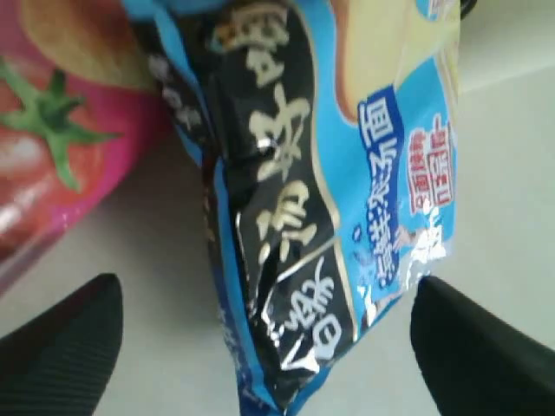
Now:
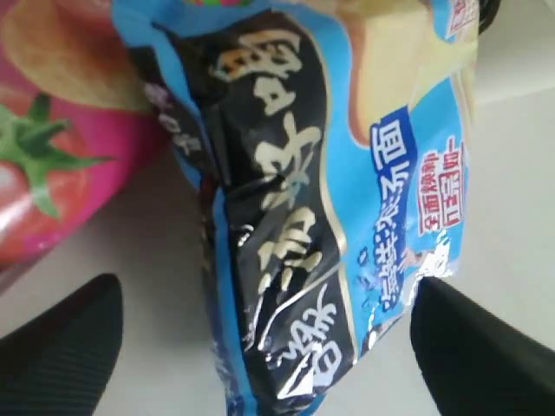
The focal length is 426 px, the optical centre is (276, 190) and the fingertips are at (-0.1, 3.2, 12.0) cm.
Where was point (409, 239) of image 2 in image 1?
[402, 218]
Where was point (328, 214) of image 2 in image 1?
[321, 189]
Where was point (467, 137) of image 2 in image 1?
[453, 117]
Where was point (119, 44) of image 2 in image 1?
[125, 20]
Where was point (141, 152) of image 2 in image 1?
[148, 130]
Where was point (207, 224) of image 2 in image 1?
[210, 196]
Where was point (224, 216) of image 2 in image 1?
[224, 183]
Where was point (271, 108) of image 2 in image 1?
[262, 79]
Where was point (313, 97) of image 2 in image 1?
[300, 70]
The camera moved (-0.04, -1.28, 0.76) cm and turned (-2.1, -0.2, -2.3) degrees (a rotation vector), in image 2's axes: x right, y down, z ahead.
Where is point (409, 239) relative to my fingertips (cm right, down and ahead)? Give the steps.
Match in image 1: (402, 218)
Lens distortion: small
Corrected for the turn = (402, 218) rotated by (2.1, 0.2, 2.3) degrees = (402, 207)
Shift in y = 207 − 239 = -32 px
Pixels from centre = 207 − 190 = 17 px
Depth = (focal length × move down − pixels from centre × move ahead) ÷ shift = (426 × (-1.28) − 17 × 0.76) ÷ (-32) = (-545.28 − 12.92) ÷ (-32) = -558.2 ÷ (-32) = 17.4 cm
Right of the camera = (x − centre x) × depth ÷ focal length = (409 − 276) × 17.4 ÷ 426 = 5.4 cm
Down from the camera = (y − centre y) × depth ÷ focal length = (239 − 190) × 17.4 ÷ 426 = 2.0 cm
From the fingertips = (right, down, depth) − fingertips = (5.4, 2.0, 17.4) − (-0.1, 3.2, 12.0) = (5.5, -1.2, 5.4) cm
If I closed now, would that point be between the fingertips? no
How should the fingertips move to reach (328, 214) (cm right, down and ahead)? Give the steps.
Match in image 1: (321, 189)
Lens distortion: small
Corrected for the turn = (321, 189) rotated by (2.1, 0.2, 2.3) degrees = (323, 175)
Shift in y = 175 − 214 = -39 px
Pixels from centre = 175 − 190 = -15 px
Depth = (focal length × move down − pixels from centre × move ahead) ÷ shift = (426 × (-1.28) − (-15) × 0.76) ÷ (-39) = (-545.28 − (-11.4)) ÷ (-39) = -533.88 ÷ (-39) = 13.7 cm
Right of the camera = (x − centre x) × depth ÷ focal length = (328 − 276) × 13.7 ÷ 426 = 1.7 cm
Down from the camera = (y − centre y) × depth ÷ focal length = (214 − 190) × 13.7 ÷ 426 = 0.8 cm
From the fingertips = (right, down, depth) − fingertips = (1.7, 0.8, 13.7) − (-0.1, 3.2, 12.0) = (1.8, -2.4, 1.7) cm
If I closed now, would that point be between the fingertips? no
